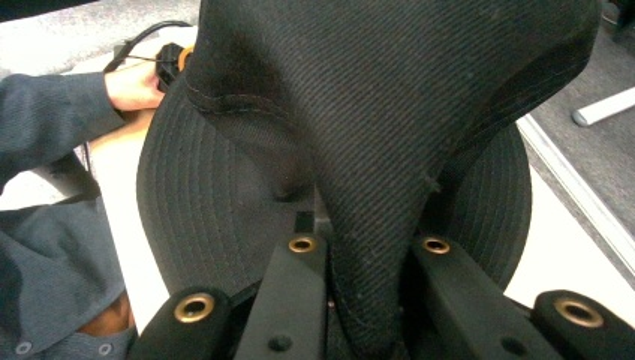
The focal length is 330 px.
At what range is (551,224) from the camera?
0.472 m

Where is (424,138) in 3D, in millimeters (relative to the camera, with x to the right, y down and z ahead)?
(21, -8, 64)

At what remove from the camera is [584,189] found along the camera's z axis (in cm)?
109.5

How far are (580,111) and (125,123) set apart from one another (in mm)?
1525

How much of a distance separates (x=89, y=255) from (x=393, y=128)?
1.715 feet

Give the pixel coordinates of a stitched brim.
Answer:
[485,207]

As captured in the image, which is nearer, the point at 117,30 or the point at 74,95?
the point at 74,95

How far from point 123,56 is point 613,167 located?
1556 millimetres

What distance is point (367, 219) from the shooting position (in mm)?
66

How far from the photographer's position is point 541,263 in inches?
17.73

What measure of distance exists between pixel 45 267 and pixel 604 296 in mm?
727

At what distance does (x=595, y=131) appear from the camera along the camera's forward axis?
1.247 metres

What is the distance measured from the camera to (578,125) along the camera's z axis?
1257 millimetres

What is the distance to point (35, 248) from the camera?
1.402ft

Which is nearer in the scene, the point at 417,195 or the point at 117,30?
the point at 417,195

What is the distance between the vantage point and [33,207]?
504 mm

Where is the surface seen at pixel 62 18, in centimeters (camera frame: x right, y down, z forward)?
(-100.8, -63.6, 127.9)
